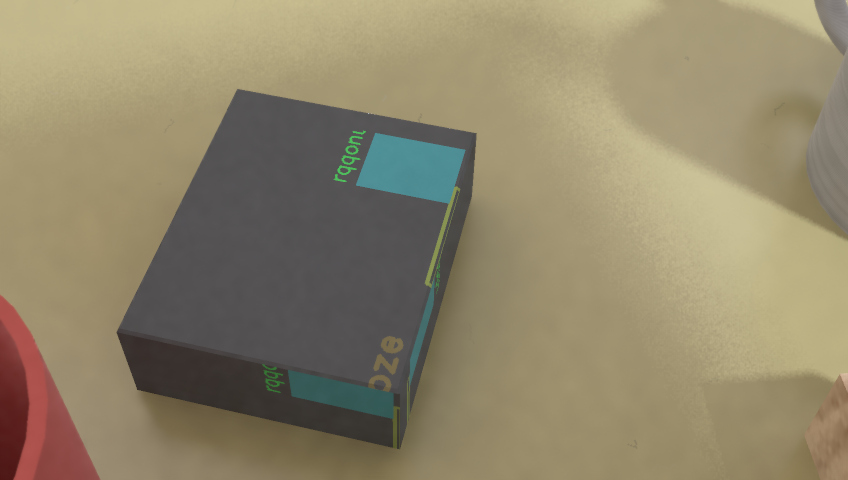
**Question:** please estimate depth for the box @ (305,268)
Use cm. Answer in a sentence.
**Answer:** The photo places the box @ (305,268) at a depth of 30 centimeters.

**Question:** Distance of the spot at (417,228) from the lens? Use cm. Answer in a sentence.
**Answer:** From the lens, the spot at (417,228) is about 31 centimeters away.

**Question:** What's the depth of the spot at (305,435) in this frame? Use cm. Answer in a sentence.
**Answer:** The photo places the spot at (305,435) at a depth of 30 centimeters.

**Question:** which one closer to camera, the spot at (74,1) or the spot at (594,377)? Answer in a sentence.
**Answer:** Between the spot at (74,1) and the spot at (594,377), the one closer to the camera is the spot at (594,377).

